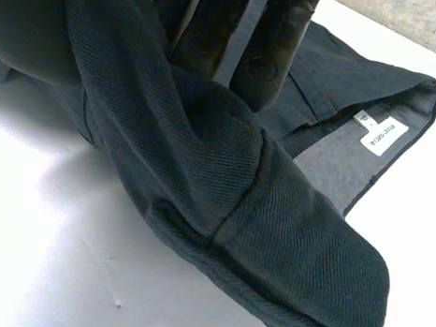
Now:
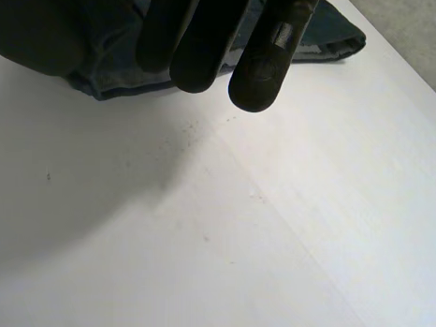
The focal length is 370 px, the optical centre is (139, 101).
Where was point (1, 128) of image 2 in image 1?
out of view
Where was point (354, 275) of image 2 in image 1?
out of view
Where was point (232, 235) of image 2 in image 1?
out of view
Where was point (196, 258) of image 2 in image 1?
out of view
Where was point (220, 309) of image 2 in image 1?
out of view
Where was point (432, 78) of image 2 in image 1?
out of view
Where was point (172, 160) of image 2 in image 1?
out of view
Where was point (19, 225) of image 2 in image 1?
out of view
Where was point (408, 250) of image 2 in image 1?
out of view
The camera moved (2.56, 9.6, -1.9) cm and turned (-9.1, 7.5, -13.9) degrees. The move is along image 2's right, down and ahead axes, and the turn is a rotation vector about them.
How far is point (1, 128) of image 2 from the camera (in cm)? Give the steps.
In image 1: out of view, so can't triangulate
Depth ~ 13.7 cm
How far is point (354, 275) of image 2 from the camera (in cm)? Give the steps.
In image 1: out of view, so can't triangulate
Depth ~ 19.3 cm
